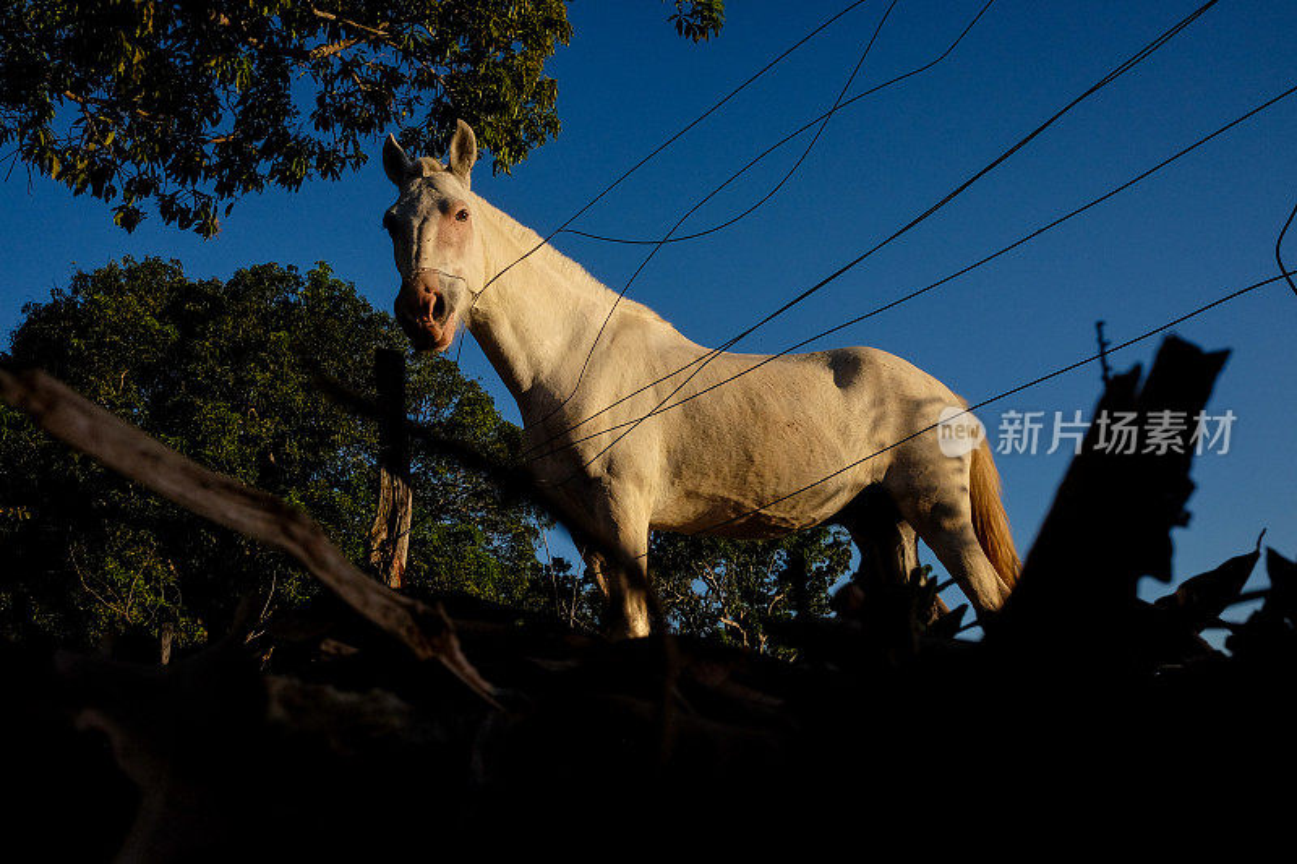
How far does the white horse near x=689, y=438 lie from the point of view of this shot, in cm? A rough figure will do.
364 centimeters
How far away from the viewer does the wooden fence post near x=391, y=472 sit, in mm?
3866 millimeters
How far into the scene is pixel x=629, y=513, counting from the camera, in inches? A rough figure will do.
135 inches
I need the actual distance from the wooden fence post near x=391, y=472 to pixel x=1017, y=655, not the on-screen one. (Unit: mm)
2838 millimeters
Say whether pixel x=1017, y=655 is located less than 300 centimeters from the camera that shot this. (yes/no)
Yes
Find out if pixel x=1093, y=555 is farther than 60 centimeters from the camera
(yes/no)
Yes
